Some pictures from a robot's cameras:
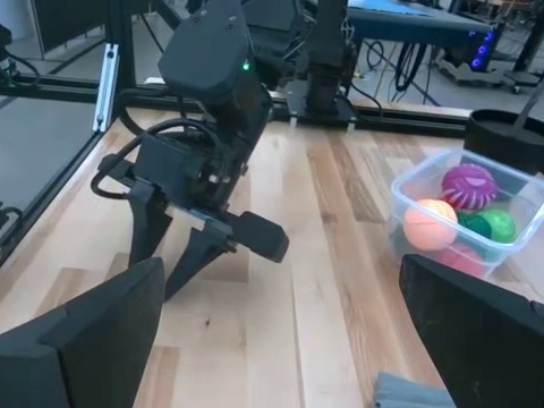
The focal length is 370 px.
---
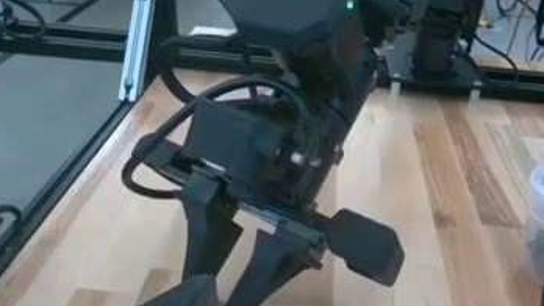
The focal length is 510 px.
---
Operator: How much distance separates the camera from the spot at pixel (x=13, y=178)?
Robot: 202.1cm
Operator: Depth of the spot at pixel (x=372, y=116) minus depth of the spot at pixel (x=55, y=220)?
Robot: 18.7cm
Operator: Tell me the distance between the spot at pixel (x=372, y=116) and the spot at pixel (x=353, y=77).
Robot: 30.9cm
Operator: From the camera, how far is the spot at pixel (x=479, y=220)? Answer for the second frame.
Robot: 43.4cm
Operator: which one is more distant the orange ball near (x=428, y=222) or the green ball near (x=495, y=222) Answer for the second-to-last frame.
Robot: the green ball
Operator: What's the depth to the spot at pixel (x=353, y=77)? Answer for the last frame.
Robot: 30.7cm
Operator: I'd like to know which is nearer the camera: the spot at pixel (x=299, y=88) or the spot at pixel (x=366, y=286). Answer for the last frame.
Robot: the spot at pixel (x=299, y=88)
